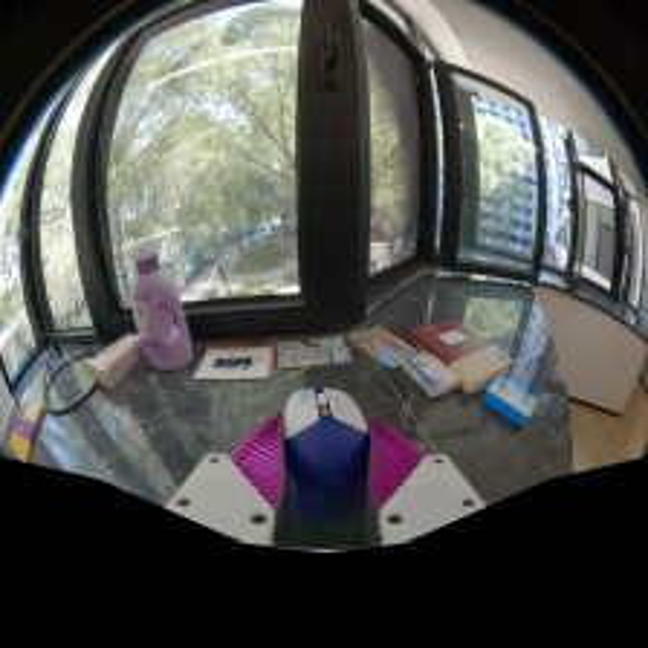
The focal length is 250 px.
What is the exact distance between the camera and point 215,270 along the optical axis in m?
0.555

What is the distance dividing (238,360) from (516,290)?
1.205m

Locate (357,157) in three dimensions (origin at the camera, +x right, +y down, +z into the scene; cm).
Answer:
(6.5, -33.0, 42.5)

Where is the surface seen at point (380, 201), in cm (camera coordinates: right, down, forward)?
(16.9, -36.9, 69.1)

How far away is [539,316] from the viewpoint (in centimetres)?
69.0

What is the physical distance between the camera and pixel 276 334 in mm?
582

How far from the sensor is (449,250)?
3.421 ft

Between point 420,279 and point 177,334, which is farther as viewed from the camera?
point 420,279

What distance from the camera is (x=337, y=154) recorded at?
41.1cm

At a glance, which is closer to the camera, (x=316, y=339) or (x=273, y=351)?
(x=273, y=351)

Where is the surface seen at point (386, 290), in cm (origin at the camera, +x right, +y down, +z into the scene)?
(19.7, -10.4, 79.1)

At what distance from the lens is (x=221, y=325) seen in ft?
1.813

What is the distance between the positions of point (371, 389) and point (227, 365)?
285 millimetres

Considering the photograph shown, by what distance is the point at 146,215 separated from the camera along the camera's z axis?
1.510 ft

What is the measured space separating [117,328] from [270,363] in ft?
1.503

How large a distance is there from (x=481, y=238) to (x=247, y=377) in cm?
119.6

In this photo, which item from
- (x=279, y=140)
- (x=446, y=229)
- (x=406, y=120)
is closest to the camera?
(x=279, y=140)

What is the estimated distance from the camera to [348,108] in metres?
0.363

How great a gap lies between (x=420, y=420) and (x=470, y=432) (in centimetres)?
8.6

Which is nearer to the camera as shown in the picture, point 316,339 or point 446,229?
point 316,339

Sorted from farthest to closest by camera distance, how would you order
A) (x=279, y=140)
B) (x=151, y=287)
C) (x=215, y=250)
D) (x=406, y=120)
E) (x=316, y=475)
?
(x=406, y=120)
(x=215, y=250)
(x=279, y=140)
(x=151, y=287)
(x=316, y=475)

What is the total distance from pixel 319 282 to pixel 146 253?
1.193 ft

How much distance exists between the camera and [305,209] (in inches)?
17.86
